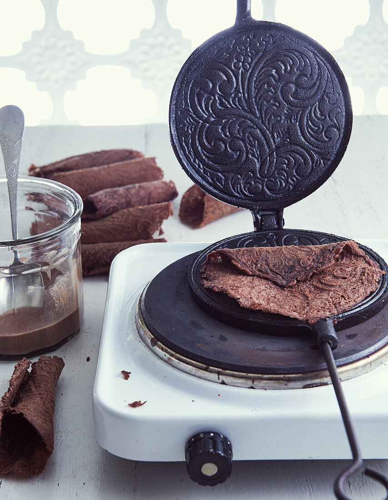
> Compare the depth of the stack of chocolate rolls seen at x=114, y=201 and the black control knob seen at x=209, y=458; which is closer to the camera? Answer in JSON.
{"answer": "black control knob"}
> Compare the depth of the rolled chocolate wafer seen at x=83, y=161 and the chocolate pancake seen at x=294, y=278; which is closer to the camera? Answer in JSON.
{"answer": "chocolate pancake"}
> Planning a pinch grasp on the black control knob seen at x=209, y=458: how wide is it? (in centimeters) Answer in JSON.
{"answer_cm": 3.5}
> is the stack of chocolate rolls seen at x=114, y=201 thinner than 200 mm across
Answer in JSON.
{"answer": true}
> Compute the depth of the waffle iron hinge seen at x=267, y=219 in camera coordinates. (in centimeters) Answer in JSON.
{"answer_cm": 73.8}
